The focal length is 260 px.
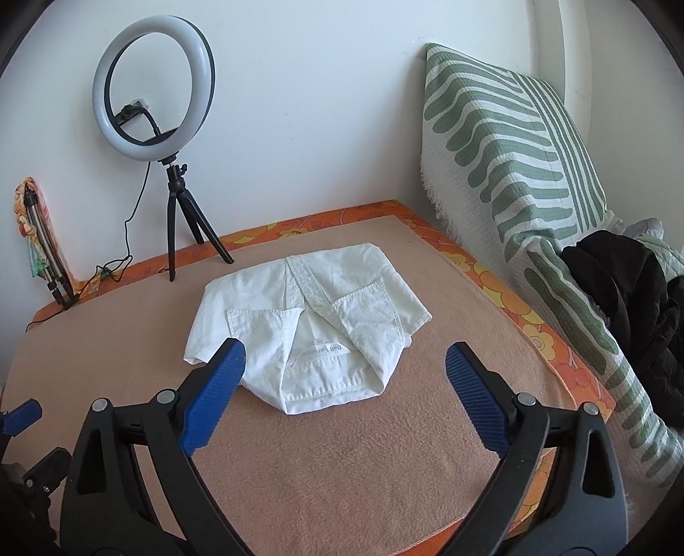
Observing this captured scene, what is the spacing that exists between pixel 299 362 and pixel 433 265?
10.50 inches

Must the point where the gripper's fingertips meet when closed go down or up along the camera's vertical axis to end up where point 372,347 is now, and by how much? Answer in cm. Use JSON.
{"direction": "down", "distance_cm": 4.1}

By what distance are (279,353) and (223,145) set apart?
1.303 feet

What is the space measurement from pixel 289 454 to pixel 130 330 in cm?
32.3

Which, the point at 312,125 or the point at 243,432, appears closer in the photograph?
the point at 243,432

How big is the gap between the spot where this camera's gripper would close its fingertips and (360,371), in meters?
0.143

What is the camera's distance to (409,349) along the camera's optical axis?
0.947 feet

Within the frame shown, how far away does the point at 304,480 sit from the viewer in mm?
177

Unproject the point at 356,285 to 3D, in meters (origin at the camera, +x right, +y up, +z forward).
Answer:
(0.016, -0.017, 0.326)

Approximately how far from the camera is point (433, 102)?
0.452 m

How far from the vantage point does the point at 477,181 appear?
449mm

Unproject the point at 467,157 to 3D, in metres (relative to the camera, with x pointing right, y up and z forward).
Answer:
(0.245, 0.225, 0.449)

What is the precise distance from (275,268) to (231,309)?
86mm

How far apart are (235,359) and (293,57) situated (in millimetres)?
514

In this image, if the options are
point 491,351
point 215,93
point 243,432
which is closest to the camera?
point 243,432

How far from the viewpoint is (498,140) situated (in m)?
0.387

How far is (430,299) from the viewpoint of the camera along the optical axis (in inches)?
13.88

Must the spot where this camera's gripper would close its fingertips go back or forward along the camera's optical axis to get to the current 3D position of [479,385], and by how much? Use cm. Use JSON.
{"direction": "back", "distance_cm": 5.2}

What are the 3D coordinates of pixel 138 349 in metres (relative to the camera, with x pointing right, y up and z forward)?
(-0.300, -0.114, 0.286)

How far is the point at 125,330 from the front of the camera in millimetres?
311

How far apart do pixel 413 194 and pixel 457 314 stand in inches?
16.04

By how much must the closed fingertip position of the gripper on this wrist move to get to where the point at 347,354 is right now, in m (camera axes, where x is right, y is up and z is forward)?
(0.002, -0.050, 0.135)

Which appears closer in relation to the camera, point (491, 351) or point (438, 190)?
point (491, 351)

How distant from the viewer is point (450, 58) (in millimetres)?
385

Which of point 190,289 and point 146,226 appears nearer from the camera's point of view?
point 190,289

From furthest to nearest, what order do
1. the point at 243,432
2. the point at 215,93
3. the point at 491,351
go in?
the point at 215,93
the point at 491,351
the point at 243,432

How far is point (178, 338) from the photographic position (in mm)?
306
